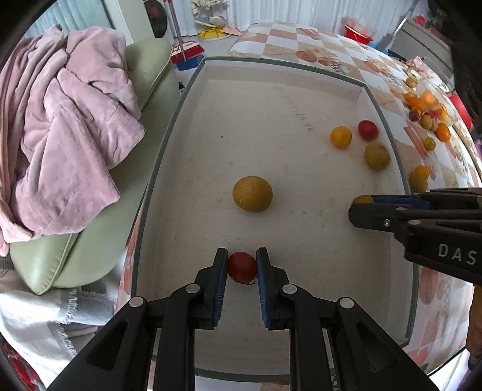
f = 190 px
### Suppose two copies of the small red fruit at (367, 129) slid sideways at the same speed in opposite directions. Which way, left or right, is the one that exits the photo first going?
Right

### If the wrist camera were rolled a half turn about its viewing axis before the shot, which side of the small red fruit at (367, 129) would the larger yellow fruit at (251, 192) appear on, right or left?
Right

